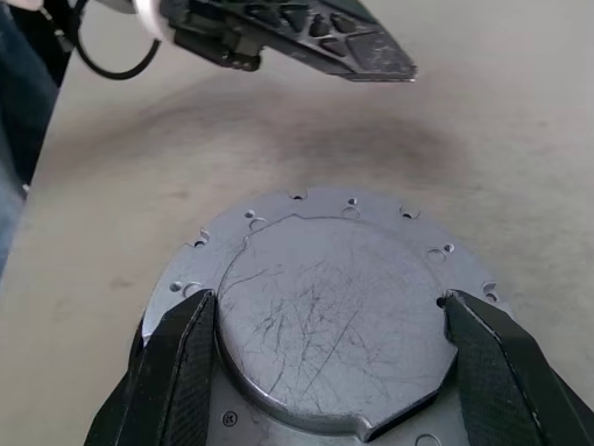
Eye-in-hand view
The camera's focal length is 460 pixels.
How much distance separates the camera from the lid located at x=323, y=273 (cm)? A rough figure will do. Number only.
11
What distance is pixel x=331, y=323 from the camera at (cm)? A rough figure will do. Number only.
10
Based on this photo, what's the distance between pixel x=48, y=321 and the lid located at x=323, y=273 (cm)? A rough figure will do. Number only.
12
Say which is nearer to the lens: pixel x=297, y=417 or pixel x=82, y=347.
pixel x=297, y=417
